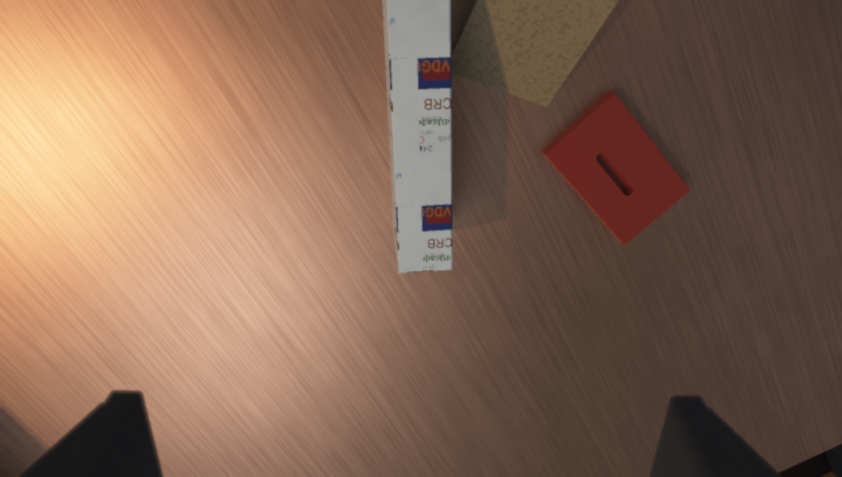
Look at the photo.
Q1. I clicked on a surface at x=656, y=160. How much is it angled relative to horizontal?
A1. Around 0°.

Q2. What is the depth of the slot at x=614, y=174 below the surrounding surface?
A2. Around 0.7 cm.

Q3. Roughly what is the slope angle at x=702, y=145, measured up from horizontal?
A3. Around 0°.

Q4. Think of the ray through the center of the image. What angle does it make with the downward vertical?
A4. Around 23°.

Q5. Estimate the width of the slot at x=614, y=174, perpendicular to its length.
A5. Around 0.7 cm.

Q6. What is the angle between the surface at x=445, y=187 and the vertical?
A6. Around 89°.

